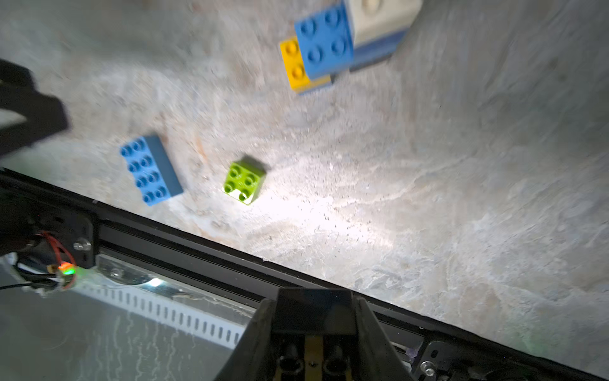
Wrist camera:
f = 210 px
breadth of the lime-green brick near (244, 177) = 33mm
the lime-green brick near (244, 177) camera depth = 206mm
